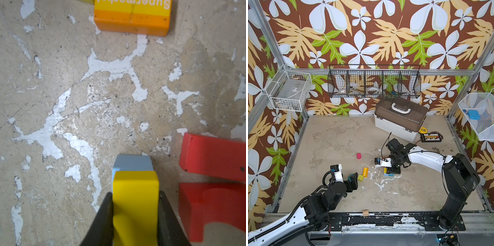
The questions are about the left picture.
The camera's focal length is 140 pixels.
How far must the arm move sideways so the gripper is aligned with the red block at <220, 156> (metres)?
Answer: right 0.073 metres
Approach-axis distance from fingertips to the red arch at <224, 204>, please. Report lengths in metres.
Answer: 0.014 metres
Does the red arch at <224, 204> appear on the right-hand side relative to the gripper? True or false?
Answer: true
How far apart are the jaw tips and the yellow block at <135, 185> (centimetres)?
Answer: 2.0 centimetres
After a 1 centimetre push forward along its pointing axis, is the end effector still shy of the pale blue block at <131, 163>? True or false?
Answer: true
